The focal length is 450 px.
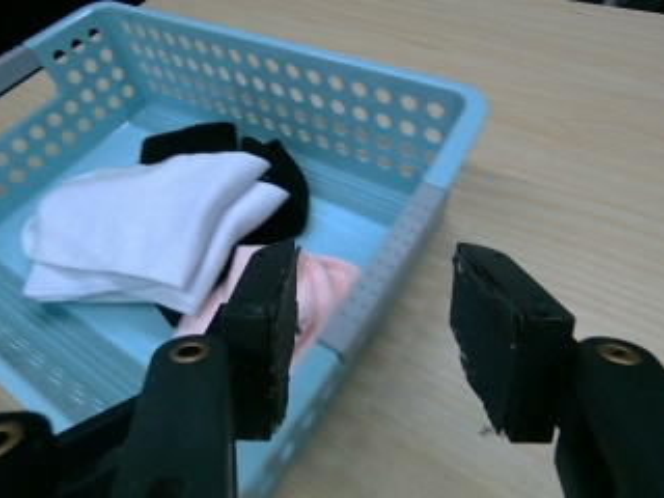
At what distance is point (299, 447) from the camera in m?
0.199

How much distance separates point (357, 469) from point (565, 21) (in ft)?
1.294

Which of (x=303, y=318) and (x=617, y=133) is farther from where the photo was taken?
(x=617, y=133)

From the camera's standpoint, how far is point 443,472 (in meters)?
0.194

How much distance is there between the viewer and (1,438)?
0.056 m

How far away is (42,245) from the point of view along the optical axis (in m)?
0.256

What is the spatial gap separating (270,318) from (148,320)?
207mm

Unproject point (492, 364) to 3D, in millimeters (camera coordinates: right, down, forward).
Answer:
(28, 20, 79)

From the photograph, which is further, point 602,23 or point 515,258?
point 602,23

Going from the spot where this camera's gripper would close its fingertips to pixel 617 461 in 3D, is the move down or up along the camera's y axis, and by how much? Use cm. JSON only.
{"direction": "down", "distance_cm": 1.8}

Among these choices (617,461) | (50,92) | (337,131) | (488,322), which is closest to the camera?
(617,461)

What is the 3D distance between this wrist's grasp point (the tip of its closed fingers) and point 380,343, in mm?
128

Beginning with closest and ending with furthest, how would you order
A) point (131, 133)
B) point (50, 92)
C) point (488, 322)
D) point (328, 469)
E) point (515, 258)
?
point (488, 322)
point (328, 469)
point (515, 258)
point (131, 133)
point (50, 92)

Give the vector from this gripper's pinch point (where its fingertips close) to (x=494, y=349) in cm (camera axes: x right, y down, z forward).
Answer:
(1.9, 1.1, -3.4)

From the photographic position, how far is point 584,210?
0.873 ft

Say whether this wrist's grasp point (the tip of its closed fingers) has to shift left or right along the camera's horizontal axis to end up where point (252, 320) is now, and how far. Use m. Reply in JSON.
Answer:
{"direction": "left", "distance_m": 0.022}

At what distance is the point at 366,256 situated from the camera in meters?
0.262

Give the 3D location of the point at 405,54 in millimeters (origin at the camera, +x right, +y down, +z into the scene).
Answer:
(62, -165, 381)

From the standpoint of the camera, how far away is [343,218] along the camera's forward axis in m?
0.279

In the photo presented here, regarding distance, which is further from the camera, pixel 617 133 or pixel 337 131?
pixel 617 133

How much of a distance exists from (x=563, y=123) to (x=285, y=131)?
19.3 cm

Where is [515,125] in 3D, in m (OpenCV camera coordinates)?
(0.129, -0.087, 0.316)

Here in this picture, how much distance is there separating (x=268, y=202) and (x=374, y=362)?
4.06 inches

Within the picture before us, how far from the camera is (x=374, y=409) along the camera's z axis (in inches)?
8.39

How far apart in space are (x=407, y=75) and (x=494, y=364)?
18.2 centimetres

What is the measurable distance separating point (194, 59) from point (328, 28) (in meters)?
0.170

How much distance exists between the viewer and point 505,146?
30.4 centimetres
